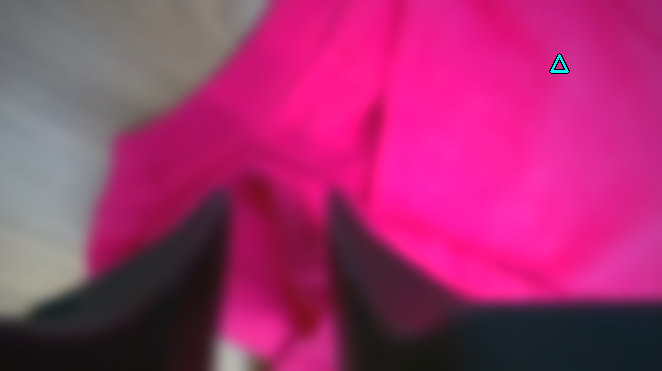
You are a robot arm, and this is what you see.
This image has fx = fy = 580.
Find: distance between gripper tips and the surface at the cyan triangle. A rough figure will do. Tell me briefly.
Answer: 104mm in a straight line.
